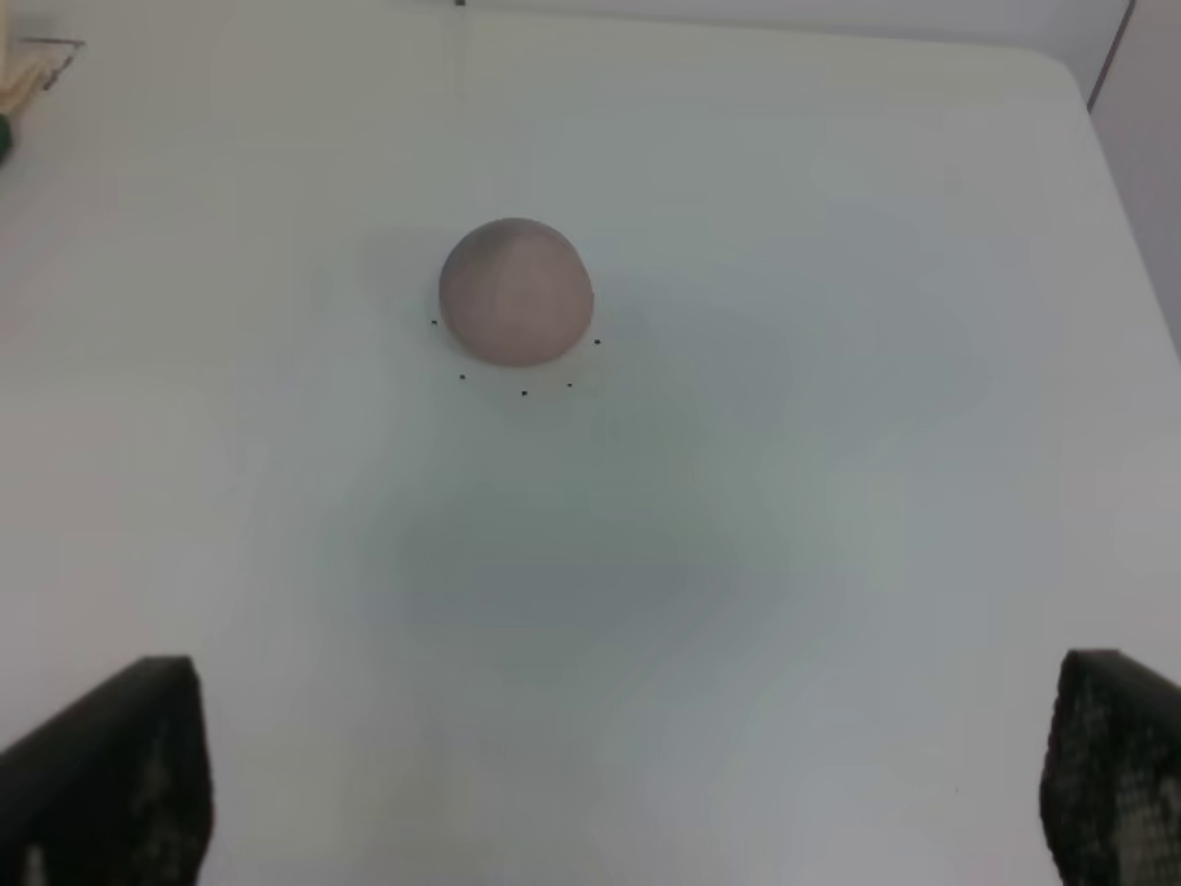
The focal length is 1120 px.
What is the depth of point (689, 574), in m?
0.414
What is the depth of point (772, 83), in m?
0.635
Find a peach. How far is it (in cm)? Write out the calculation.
Position in the image: (519, 288)
Opposite edges: (440, 292), (593, 292)
Apparent span = 593 - 440 = 153 px
Real span ≈ 6.2 cm
Depth = focal length * real span / apparent span = 1120 * 6.2 / 153 = 45.4 cm
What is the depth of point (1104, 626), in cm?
41.2
